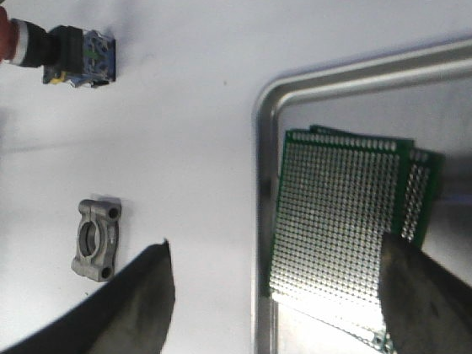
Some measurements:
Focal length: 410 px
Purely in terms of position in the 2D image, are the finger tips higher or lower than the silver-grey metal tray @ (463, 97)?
In the 2D image, the finger tips appear lower than the silver-grey metal tray @ (463, 97).
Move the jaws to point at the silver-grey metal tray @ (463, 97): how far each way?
Shift it 6.9 centimetres to the right and 3.8 centimetres up.
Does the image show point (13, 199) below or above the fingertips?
Point (13, 199) appears above the fingertips in the image.
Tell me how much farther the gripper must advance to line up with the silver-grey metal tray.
5.4 centimetres.
